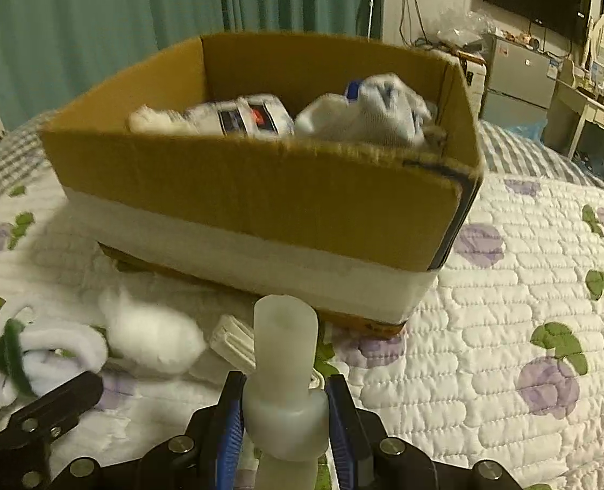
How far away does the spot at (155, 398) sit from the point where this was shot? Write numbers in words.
Fifteen centimetres.
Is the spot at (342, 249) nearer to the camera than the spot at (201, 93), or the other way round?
The spot at (342, 249).
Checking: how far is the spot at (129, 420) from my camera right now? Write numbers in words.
Fourteen centimetres.
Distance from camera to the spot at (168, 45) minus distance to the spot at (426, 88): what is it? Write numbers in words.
Ninety-four centimetres.
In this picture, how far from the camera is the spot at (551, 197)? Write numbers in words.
Twenty-five centimetres.
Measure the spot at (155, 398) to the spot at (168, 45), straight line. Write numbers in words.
One hundred forty-eight centimetres.
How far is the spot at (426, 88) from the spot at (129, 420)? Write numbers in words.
Thirty centimetres.
